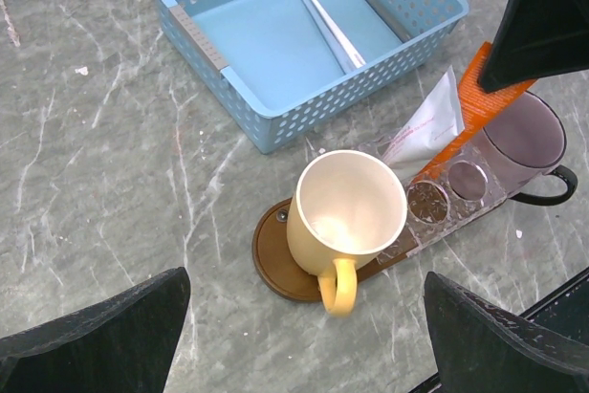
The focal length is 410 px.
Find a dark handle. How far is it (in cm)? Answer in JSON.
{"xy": [563, 172], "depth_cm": 37.5}
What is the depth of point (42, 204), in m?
0.365
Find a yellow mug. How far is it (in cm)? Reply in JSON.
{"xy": [347, 217], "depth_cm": 36.9}
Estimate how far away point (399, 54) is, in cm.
42.3
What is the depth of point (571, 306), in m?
0.452
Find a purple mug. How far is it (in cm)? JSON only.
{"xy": [521, 142], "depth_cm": 42.2}
